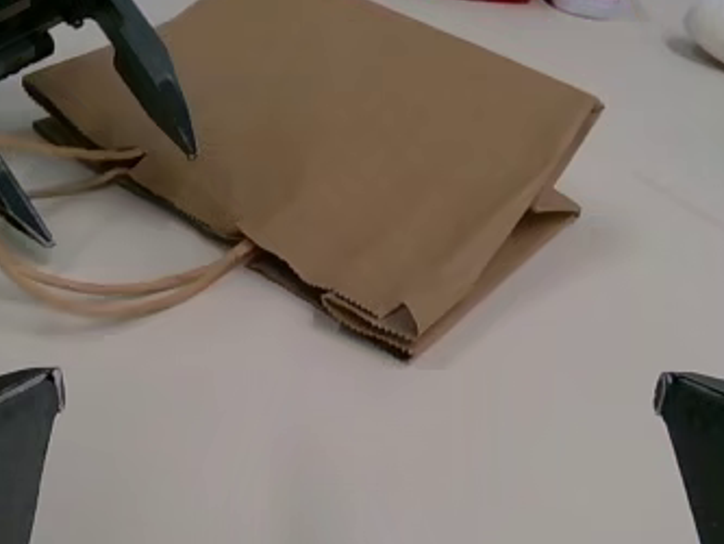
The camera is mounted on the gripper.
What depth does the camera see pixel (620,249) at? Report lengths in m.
0.380
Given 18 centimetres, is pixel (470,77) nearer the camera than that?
no
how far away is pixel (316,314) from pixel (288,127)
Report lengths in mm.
83
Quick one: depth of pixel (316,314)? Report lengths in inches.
11.8
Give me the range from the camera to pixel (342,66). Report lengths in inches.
14.2
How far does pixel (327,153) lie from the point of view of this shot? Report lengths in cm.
33.0
